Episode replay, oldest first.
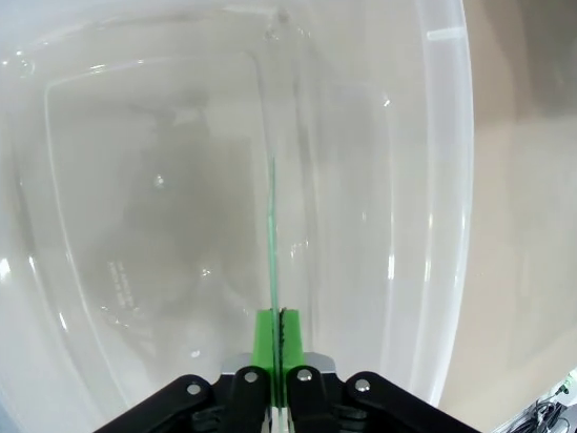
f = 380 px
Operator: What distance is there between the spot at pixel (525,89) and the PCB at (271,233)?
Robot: ~22.9 centimetres
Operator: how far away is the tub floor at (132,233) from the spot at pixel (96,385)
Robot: ~11.4 centimetres
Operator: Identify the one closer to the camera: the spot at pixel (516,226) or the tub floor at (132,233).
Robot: the tub floor at (132,233)
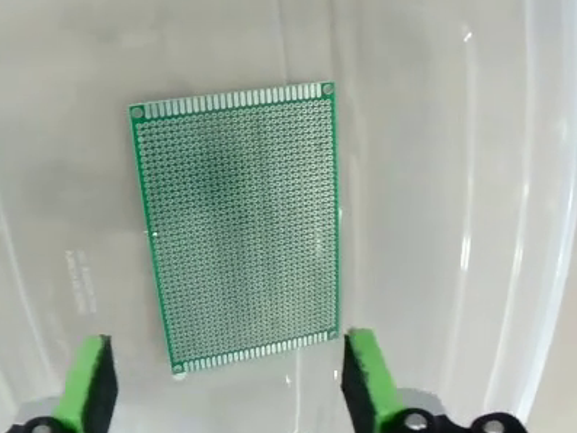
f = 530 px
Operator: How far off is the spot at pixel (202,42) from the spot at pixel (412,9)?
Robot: ~8.8 centimetres
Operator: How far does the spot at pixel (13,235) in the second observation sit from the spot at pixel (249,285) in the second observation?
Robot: ~9.8 centimetres
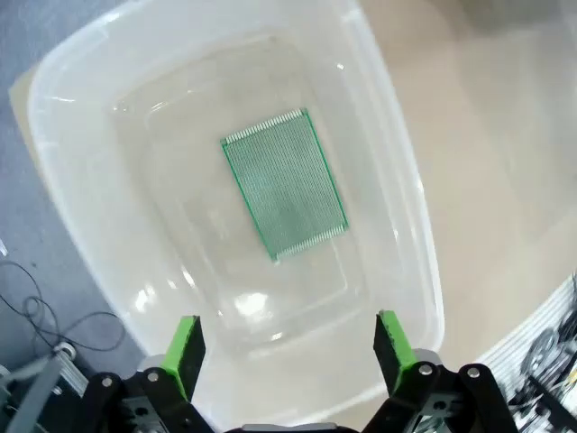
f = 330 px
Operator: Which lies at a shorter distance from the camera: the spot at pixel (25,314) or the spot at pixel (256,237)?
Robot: the spot at pixel (256,237)
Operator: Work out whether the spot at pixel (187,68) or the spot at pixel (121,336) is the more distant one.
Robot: the spot at pixel (121,336)
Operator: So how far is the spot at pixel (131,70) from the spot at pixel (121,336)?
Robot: ~123.3 centimetres
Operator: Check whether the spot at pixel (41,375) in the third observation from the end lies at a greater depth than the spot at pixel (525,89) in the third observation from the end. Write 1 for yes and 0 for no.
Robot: 0
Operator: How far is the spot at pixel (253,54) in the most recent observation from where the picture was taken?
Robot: ~24.5 centimetres
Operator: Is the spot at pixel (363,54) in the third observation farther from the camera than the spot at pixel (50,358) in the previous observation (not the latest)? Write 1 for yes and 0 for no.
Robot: 0
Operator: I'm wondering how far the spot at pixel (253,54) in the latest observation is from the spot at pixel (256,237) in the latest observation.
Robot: ~15.9 centimetres
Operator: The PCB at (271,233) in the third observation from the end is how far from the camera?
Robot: ~20.8 centimetres
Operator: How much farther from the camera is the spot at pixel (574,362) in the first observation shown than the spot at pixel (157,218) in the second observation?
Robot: 26.0 centimetres
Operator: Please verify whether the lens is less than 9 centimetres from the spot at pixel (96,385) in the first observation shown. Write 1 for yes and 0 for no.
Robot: 0
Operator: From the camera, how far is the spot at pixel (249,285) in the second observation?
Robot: ~21.9 centimetres
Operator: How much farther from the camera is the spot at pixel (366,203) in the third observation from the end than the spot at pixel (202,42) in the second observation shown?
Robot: 5.2 centimetres
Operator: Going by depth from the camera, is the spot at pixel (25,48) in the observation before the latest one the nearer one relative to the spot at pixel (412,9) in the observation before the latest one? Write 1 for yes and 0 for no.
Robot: 1
